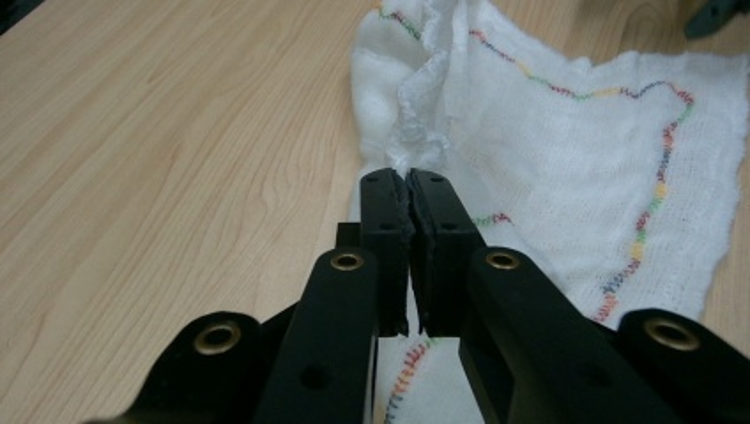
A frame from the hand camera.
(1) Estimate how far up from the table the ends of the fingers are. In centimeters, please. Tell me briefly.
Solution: To bring its tips level with the table, the hand must descend 7.1 centimeters.
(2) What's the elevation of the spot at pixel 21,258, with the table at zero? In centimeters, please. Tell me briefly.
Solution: The spot at pixel 21,258 is 0.0 centimeters above the table.
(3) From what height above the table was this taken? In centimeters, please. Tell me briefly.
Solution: The camera is 17.0 centimeters above the table.
